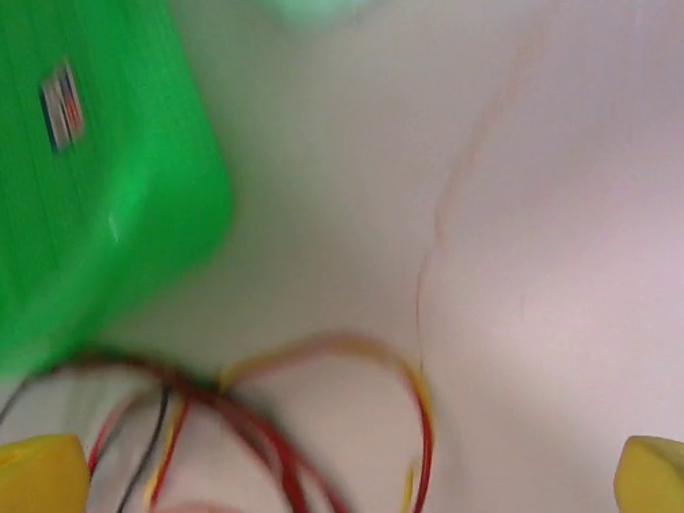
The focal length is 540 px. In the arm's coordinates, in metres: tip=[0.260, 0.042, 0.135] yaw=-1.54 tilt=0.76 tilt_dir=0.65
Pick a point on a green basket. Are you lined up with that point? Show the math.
Green basket: pixel (71, 190)
Spot straight below the gripper: (505, 400)
Gap right in the image ~ -0.260 m
Gap up in the image ~ 0.114 m
Image right, in the arm's axes = (cos(yaw), sin(yaw)) = (cos(-1.54), sin(-1.54)) = (0.031, -1.000)
Image up, in the arm's axes = (-sin(yaw), cos(yaw)) = (1.000, 0.031)
Move = gap right * image right + gap up * image up = -0.260 * (0.031, -1.000) + 0.114 * (1.000, 0.031) = (0.106, 0.264) m
Goal = tip + move = (0.260, 0.042) + (0.106, 0.264) = (0.366, 0.306) m
Distance to move = sqrt(0.106**2 + 0.264**2) = 0.284 m
Lined up (within 0.02 m)? 0.284 >= 0.02, so no
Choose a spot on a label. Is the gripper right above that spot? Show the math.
Label: pixel (59, 99)
Spot straight below the gripper: (505, 400)
Gap right in the image ~ -0.276 m
Gap up in the image ~ 0.176 m
Image right, in the arm's axes = (cos(yaw), sin(yaw)) = (cos(-1.54), sin(-1.54)) = (0.031, -1.000)
Image up, in the arm's axes = (-sin(yaw), cos(yaw)) = (1.000, 0.031)
Move = gap right * image right + gap up * image up = -0.276 * (0.031, -1.000) + 0.176 * (1.000, 0.031) = (0.167, 0.281) m
Goal = tip + move = (0.260, 0.042) + (0.167, 0.281) = (0.427, 0.323) m
Distance to move = sqrt(0.167**2 + 0.281**2) = 0.327 m
Lined up (within 0.02 m)? 0.327 >= 0.02, so no
